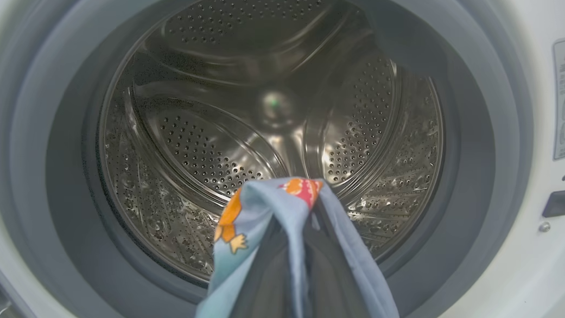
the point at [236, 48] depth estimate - 44 cm
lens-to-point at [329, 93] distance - 50 cm
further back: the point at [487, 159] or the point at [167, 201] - the point at [167, 201]
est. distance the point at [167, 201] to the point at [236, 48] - 30 cm
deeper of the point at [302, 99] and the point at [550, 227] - the point at [302, 99]
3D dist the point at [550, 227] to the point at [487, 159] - 10 cm
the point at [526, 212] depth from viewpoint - 20 cm
